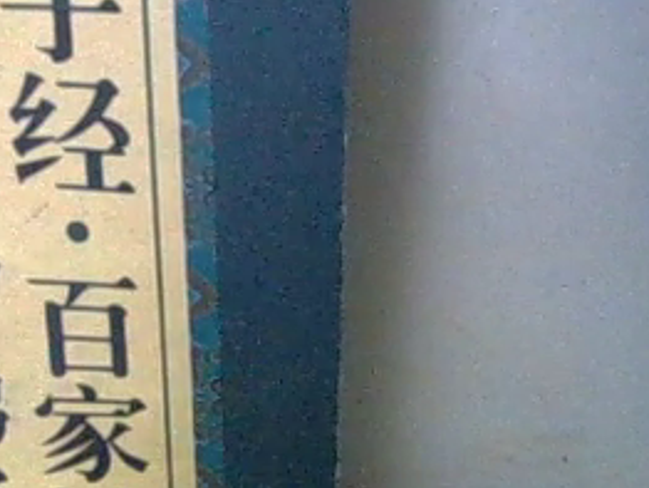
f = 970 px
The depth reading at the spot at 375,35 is 3.1 in.
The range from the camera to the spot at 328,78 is 2.8 in.
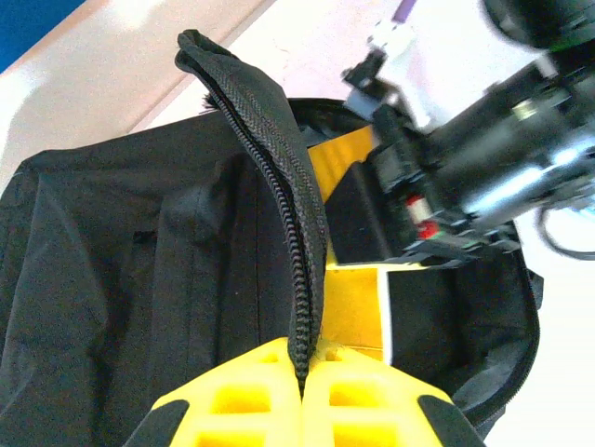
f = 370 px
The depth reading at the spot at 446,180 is 6.3 in.
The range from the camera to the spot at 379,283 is 8.6 in.
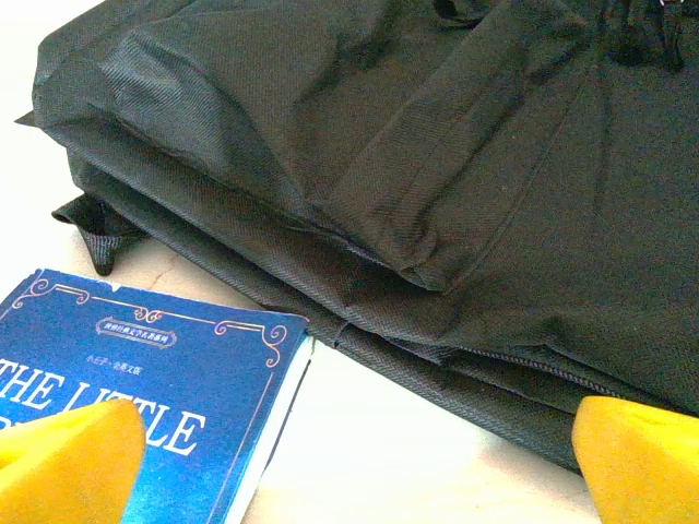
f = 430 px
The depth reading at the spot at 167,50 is 7.0 in.
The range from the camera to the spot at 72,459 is 2.9 in.
